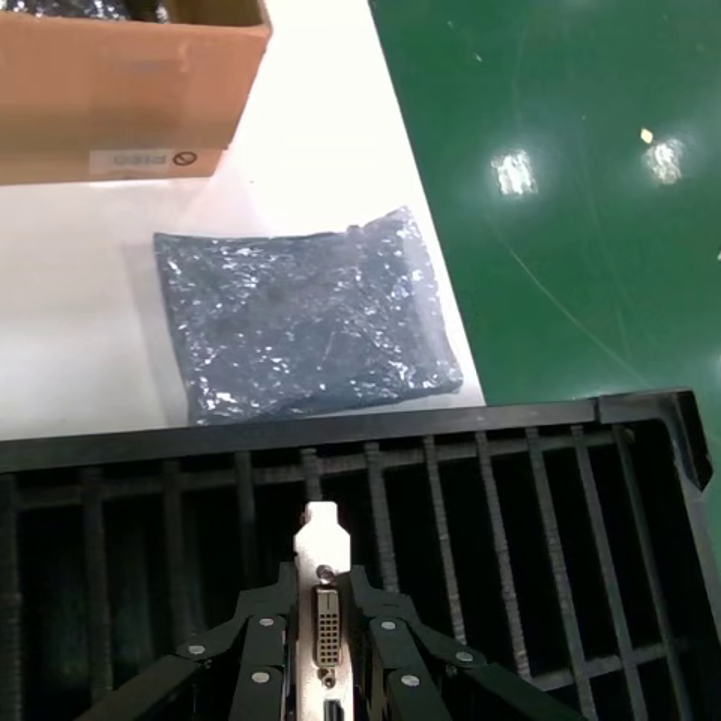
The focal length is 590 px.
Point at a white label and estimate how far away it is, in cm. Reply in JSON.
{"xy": [152, 161], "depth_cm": 45.1}
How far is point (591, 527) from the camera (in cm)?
37.9
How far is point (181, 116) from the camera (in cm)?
40.2
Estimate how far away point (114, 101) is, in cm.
37.1
